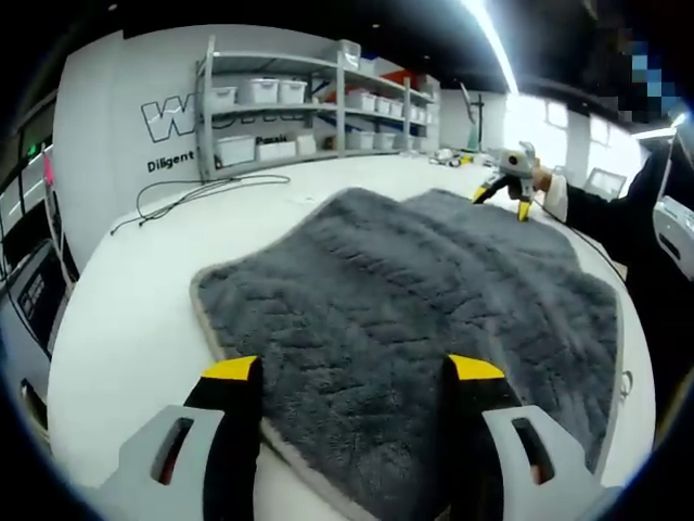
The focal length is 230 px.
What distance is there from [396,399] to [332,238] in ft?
0.52

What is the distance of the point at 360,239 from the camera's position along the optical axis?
0.708ft

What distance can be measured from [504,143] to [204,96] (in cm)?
574.8

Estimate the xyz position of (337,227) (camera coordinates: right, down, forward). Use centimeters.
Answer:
(-1.3, -3.3, 23.4)

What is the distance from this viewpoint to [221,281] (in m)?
0.18

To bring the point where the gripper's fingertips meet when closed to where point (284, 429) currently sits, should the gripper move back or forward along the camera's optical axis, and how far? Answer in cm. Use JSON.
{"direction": "back", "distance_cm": 3.9}

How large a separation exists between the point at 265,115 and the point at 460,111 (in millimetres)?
4603

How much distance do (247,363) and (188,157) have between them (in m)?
2.58

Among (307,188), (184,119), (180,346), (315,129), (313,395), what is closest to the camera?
(313,395)

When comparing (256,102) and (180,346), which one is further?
(256,102)

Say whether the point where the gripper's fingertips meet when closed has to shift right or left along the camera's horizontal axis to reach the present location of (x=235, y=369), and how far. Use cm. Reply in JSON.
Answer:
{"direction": "left", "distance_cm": 5.2}

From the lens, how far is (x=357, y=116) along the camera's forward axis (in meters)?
3.24

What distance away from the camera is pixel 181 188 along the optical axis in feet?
5.99

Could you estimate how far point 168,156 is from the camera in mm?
1594

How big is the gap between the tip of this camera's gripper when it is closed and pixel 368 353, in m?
0.01

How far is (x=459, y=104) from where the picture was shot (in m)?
4.20

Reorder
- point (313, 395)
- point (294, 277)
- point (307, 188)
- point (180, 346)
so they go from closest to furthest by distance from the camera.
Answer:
point (313, 395) → point (180, 346) → point (294, 277) → point (307, 188)

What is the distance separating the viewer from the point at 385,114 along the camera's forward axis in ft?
9.41

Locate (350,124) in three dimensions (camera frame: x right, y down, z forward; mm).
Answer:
(-2, -2170, 3247)

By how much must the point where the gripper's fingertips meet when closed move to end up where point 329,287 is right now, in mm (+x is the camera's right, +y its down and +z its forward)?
(-14, -29, 52)

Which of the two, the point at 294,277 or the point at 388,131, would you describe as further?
the point at 388,131

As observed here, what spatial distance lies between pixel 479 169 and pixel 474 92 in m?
5.34

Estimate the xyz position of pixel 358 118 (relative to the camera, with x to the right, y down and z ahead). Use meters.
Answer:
(0.124, -2.326, 3.304)

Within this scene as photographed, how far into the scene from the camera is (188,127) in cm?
162.5

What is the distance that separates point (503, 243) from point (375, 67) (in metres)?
4.52

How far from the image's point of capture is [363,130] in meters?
3.50
